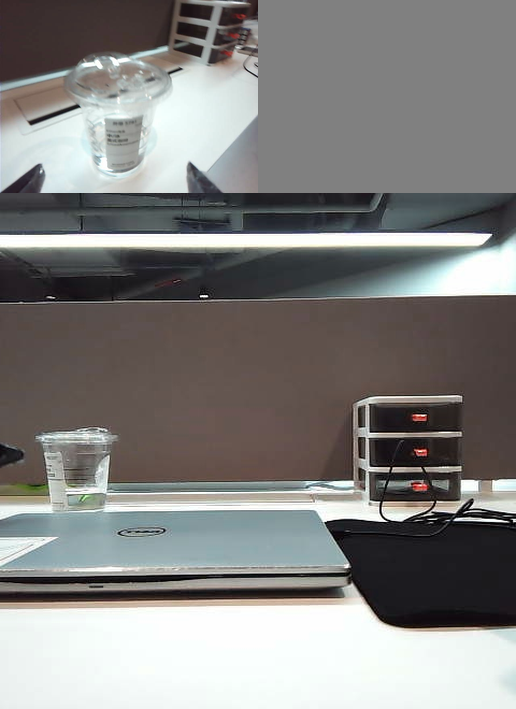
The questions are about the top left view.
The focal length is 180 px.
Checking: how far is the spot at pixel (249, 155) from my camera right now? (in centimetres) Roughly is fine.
20 cm
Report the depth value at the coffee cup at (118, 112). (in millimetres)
139 mm
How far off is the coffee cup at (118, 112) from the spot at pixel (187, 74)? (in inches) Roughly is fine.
14 in
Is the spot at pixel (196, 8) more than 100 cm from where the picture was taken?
No
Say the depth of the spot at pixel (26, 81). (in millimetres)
380 mm
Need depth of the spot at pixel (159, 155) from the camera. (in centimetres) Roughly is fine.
22 cm
